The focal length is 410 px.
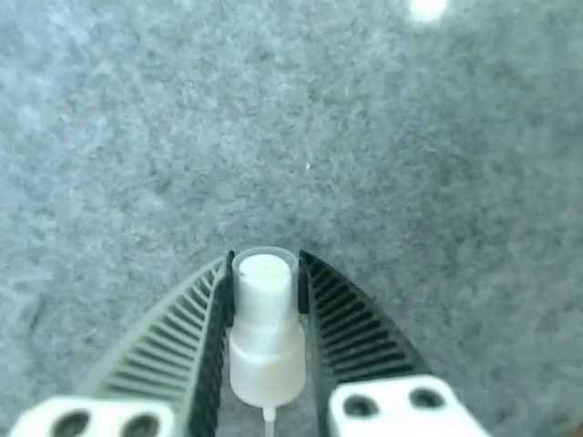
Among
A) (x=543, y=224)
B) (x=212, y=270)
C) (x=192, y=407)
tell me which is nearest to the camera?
(x=192, y=407)

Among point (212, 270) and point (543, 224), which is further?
point (543, 224)

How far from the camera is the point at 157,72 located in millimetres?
123

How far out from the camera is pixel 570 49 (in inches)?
5.22

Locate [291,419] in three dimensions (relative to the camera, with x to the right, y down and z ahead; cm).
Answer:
(0.0, 7.6, 15.8)

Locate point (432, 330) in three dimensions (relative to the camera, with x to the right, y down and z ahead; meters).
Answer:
(0.053, 0.041, 0.154)

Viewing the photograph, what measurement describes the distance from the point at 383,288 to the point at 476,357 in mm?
48

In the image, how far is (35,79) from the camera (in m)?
0.121

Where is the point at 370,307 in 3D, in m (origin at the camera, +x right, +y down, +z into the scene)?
(0.020, 0.022, 0.104)

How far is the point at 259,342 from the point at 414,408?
0.199 ft

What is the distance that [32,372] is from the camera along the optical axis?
14.3 centimetres

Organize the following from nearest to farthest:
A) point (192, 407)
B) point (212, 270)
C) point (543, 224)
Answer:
point (192, 407), point (212, 270), point (543, 224)

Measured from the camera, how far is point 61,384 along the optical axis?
145 mm

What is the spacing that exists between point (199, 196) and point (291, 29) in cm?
5.9

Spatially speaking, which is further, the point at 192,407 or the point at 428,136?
the point at 428,136

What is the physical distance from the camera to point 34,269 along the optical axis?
0.134 metres

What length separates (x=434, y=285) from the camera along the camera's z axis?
149 millimetres

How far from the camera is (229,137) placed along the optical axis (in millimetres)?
130

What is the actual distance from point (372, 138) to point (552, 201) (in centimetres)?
6.9

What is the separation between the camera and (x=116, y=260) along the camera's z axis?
136mm

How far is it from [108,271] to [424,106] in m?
0.117

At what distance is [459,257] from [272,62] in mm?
93
